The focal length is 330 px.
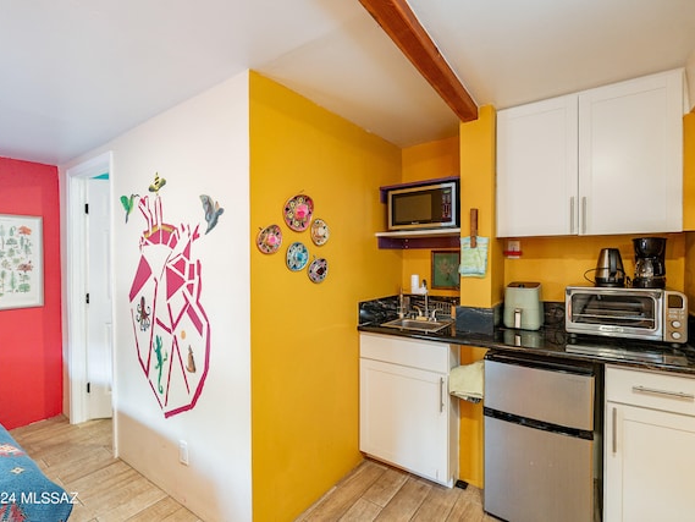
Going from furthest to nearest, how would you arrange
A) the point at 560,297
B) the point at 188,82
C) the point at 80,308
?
the point at 80,308
the point at 560,297
the point at 188,82

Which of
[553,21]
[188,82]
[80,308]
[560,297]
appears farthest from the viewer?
[80,308]

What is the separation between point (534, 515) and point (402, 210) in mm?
1842

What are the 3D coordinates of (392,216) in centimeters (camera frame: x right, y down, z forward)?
(32, -31, 233)

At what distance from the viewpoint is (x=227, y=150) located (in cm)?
166

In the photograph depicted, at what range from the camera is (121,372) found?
236 cm

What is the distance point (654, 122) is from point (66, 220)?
4159 mm

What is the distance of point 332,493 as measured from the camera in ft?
6.63

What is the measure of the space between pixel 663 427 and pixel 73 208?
13.5ft

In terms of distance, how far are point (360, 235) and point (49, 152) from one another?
2.54 meters

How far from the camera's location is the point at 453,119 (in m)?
2.13

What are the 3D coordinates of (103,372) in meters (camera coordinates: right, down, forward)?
(-2.14, 0.98, 3.03)

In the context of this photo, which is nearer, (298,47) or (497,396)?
(298,47)

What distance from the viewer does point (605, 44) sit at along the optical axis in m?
1.34

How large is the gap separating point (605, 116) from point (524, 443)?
68.3 inches

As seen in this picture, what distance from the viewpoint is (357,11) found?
1187 millimetres

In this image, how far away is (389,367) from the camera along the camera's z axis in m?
2.15

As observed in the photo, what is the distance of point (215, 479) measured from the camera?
175cm

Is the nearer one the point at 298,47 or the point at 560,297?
the point at 298,47

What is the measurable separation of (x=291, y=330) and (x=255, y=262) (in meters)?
0.44

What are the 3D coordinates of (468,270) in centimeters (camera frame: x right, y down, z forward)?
(74, 6, 198)

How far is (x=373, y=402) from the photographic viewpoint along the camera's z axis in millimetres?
2234
